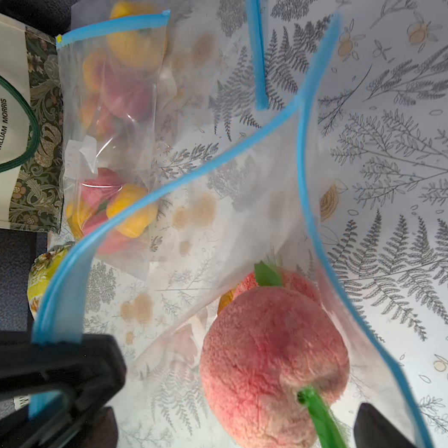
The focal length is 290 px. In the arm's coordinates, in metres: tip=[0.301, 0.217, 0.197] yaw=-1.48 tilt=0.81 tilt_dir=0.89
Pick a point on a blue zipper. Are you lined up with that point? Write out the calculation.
Blue zipper: at (139, 22)
Going straight down, the gripper lands at: (365, 336)
Gap right in the picture ≈ -0.210 m
Gap up in the picture ≈ 0.310 m
Picture right, in the arm's axes = (cos(yaw), sin(yaw)) = (cos(-1.48), sin(-1.48)) = (0.091, -0.996)
Picture up, in the arm's axes = (-sin(yaw), cos(yaw)) = (0.996, 0.091)
Move = gap right · picture right + gap up · picture up = -0.210 · (0.091, -0.996) + 0.310 · (0.996, 0.091) = (0.290, 0.237) m
New position = tip + move = (0.301, 0.217) + (0.290, 0.237) = (0.591, 0.454) m
Distance to move = √(0.290² + 0.237²) = 0.375 m
Lined up (within 0.02 m)? 0.375 ≥ 0.02, so no
